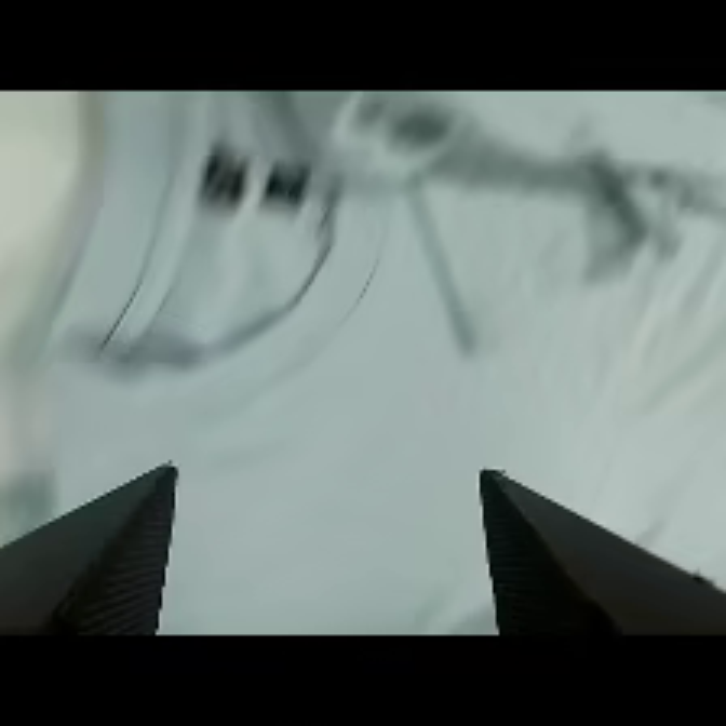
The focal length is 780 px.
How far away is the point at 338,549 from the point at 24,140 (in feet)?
0.710

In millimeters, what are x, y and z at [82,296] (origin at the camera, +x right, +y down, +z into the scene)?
(-80, -25, 243)

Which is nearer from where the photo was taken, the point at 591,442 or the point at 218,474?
the point at 218,474

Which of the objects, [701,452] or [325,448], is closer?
[325,448]

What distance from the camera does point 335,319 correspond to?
0.308 metres

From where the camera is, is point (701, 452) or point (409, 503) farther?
point (701, 452)

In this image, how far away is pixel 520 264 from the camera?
0.362 m

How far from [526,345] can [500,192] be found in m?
0.081

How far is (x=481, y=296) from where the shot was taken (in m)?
0.354

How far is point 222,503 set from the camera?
30.4 centimetres

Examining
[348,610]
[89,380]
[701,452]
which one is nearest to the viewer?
[89,380]

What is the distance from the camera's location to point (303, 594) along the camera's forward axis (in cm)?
34.9

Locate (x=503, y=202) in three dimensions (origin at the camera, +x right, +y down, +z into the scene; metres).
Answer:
(0.073, -0.077, 0.344)

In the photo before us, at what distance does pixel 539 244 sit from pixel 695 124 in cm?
12.3

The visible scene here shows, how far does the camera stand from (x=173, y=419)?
0.278m

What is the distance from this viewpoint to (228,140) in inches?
10.04

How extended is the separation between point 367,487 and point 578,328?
0.476 ft

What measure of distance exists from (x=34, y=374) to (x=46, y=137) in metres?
0.072

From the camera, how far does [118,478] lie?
0.272 m

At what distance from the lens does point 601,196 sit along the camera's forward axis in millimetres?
382

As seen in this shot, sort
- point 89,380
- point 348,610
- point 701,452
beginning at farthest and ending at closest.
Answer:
point 701,452
point 348,610
point 89,380

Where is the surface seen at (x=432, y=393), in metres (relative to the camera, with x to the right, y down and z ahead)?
(0.043, 0.008, 0.356)
